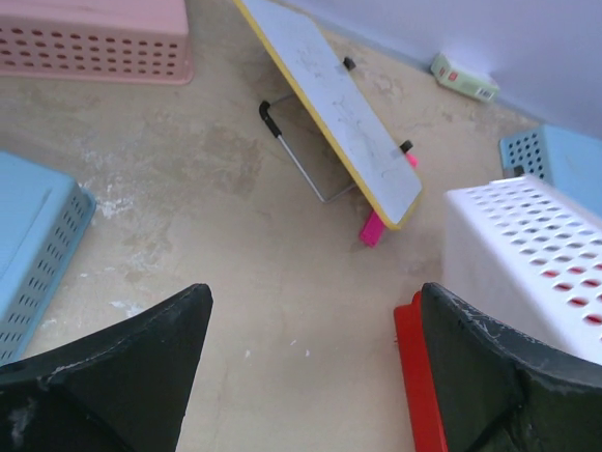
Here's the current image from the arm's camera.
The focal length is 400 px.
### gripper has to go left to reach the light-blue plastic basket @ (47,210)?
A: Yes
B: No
A

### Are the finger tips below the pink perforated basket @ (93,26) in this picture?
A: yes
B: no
A

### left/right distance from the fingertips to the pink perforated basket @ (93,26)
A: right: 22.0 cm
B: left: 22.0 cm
B

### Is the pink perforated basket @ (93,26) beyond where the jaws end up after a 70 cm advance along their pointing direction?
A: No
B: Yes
A

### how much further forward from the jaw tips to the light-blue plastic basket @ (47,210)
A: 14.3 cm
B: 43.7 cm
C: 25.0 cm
A

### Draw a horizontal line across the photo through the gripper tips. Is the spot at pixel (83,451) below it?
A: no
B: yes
B

